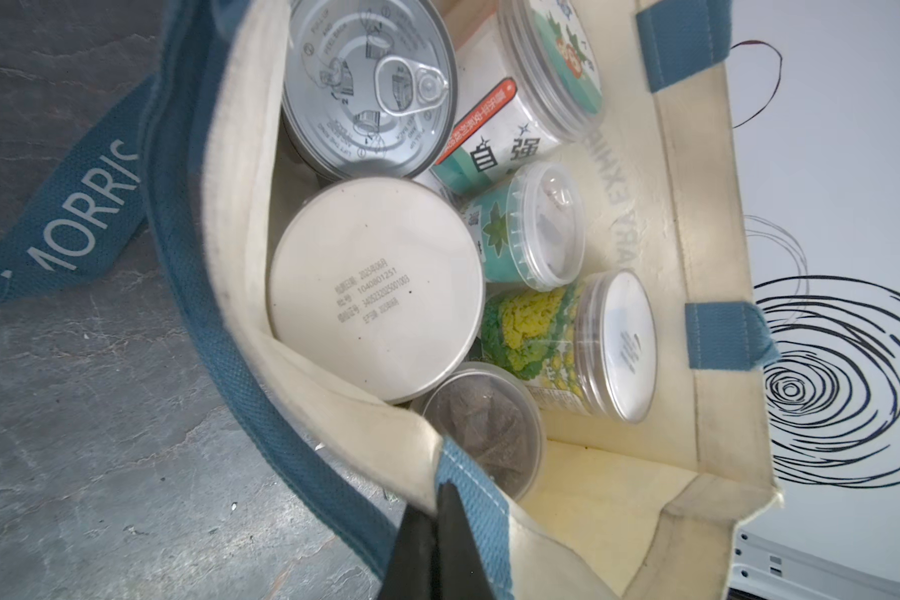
Alignment to the pull-tab jar @ (369, 89), two components please: lateral and vertical. Use cm. No need to be exact. Answer in JSON. Positive means right and up.
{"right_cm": -3, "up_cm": 10}

How far from the tips of my gripper is the yellow-green jar @ (567, 346), in cm? No need to be exact. Answer in JSON.
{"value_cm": 13}

how much further does the gripper need to advance to be level with the white-ended jar @ (375, 288)
Use cm. No need to be exact. Answer in JSON.
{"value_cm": 5}

gripper has to go right for the print-lid jar @ (553, 67)? Answer in JSON.
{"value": true}

How far does the TCP still need to travel forward to reach the level of the teal tub @ (531, 225), in cm? No need to be exact. Answer in JSON.
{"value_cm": 12}

Side of the teal tub @ (531, 225) with respect to the end effector: left or right? Answer in JSON.
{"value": "right"}

in gripper frame, up/down to the white-ended jar @ (375, 288), in cm? No need to be exact. Answer in JSON. Use signs: + is up.
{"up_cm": 4}

How far is the print-lid jar @ (553, 67) in front of your fingers, counting only the gripper's forward direction, in cm? No need to be exact. Answer in JSON.
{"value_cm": 12}

